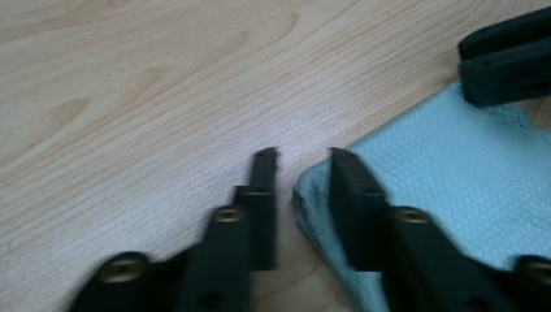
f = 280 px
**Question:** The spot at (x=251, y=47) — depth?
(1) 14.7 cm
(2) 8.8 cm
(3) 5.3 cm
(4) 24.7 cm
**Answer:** 1

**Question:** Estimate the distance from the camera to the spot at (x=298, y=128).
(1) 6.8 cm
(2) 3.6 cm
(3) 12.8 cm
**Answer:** 3

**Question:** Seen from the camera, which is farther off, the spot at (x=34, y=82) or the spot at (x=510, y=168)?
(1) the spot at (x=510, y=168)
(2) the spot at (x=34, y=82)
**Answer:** 2

